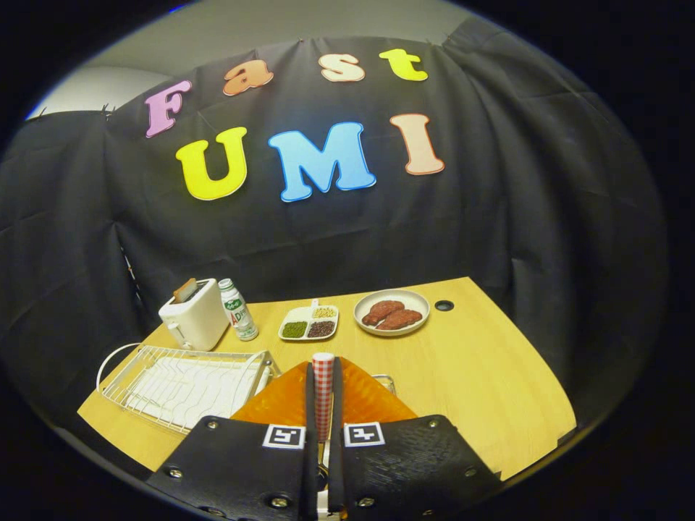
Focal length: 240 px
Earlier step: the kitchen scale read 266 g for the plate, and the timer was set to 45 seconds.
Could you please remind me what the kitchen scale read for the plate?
266 g

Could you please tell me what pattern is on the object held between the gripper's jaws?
Red and white checks

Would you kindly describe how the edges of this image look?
The edges are dark, with a rounded fisheye view framing the scene.

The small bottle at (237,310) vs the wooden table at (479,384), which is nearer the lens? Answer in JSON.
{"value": "wooden table"}

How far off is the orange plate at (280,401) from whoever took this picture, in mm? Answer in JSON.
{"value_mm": 87}

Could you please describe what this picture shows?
A gripper holds a checked object over a wooden table with a toaster, a bottle, a wire rack and dishes of food, in front of a black curtain with colourful letters.

